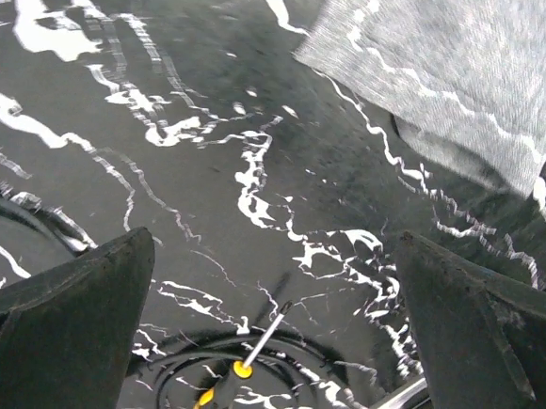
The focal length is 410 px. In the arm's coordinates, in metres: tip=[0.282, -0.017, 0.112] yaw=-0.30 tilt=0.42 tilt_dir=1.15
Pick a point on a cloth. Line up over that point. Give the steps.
Cloth: pixel (476, 42)
Spot straight below the gripper: (266, 141)
Gap right in the picture ≈ 0.096 m
Gap up in the picture ≈ 0.060 m
Picture right, in the arm's axes = (cos(yaw), sin(yaw)) = (cos(-0.30), sin(-0.30)) = (0.955, -0.296)
Picture up, in the arm's axes = (-sin(yaw), cos(yaw)) = (0.296, 0.955)
Move = gap right * picture right + gap up * picture up = 0.096 * (0.955, -0.296) + 0.060 * (0.296, 0.955) = (0.109, 0.029) m
New position = tip + move = (0.282, -0.017) + (0.109, 0.029) = (0.391, 0.012) m
Length of the move = sqrt(0.109^2 + 0.029^2) = 0.113 m
Lined up before moving (within 0.02 m)? 0.113 >= 0.02, so no
